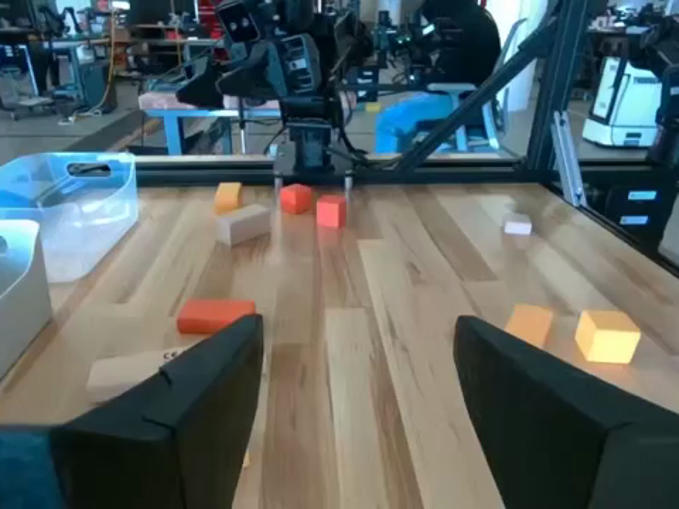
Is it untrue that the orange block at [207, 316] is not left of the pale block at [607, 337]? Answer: yes
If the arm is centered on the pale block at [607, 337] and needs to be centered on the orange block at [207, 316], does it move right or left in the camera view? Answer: left
